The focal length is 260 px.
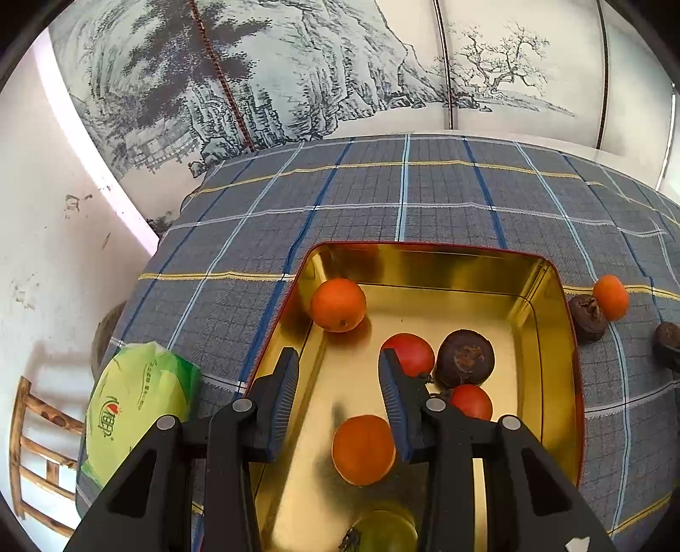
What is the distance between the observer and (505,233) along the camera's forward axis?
22.0 centimetres

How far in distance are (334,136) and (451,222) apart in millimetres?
447

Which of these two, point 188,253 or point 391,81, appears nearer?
point 188,253

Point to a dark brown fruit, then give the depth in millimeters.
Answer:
[466, 359], 137 millimeters

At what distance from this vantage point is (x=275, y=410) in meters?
0.078

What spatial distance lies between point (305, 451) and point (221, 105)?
671 mm

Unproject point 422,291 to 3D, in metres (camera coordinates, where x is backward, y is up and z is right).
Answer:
(-0.200, -0.002, 0.066)

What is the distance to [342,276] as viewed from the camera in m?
0.209

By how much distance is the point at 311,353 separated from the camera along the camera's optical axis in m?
0.188

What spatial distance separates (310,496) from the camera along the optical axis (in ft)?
0.409

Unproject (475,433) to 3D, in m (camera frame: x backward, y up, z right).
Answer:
(-0.063, -0.044, 0.042)

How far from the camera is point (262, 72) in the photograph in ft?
1.344

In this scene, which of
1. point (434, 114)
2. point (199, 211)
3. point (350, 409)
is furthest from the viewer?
point (434, 114)

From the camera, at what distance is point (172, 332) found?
0.234m

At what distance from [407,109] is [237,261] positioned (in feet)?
1.696

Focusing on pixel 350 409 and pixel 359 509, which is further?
pixel 350 409

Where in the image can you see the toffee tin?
[557,297]

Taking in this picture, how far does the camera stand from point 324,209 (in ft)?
0.991

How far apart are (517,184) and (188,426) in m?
0.391

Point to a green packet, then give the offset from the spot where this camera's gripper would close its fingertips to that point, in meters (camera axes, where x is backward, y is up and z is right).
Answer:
(136,408), offset (-0.002, -0.052, -0.146)
